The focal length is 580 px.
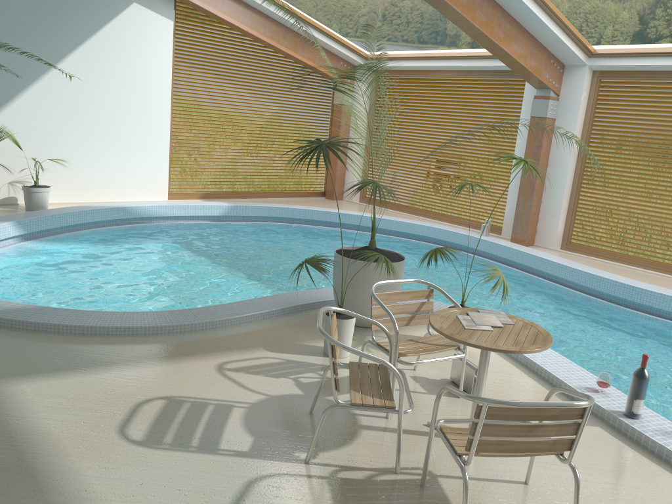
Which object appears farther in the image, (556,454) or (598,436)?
(598,436)

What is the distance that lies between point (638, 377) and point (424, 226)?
7.22 metres

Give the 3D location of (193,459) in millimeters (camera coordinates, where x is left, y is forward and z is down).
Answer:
(750, 3059, 1088)

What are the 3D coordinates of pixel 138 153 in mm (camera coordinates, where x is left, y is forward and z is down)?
(3588, 10553, -1791)

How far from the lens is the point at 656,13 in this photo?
1506 cm

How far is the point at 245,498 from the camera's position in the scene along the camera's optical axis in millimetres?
2787

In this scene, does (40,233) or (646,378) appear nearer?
(646,378)

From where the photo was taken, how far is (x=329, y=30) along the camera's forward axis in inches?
467

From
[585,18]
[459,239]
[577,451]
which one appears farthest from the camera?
[585,18]

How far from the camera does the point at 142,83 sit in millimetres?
10324

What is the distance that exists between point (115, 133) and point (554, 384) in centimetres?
858

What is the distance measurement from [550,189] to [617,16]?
8.46 metres

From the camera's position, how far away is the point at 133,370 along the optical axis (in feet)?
13.1

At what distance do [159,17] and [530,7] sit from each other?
6.27 metres

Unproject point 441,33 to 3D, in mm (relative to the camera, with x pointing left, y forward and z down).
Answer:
(-3175, 17437, -6538)

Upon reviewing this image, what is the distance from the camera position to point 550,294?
26.6 feet

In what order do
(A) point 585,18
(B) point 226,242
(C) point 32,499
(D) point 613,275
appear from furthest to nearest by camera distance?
(A) point 585,18 → (B) point 226,242 → (D) point 613,275 → (C) point 32,499

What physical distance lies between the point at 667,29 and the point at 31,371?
1671cm

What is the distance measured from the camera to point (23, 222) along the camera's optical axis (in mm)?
8034

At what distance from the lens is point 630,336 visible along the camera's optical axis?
6614 millimetres

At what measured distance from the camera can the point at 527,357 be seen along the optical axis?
4727 mm

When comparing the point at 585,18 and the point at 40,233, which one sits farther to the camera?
the point at 585,18

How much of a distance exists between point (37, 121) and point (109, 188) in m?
1.59
